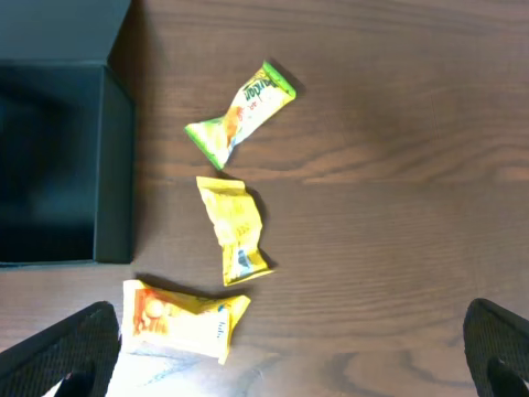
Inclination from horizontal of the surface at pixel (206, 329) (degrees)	18
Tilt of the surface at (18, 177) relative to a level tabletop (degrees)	1
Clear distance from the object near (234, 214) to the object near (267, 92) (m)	0.012
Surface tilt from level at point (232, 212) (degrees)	22
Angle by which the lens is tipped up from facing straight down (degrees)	11
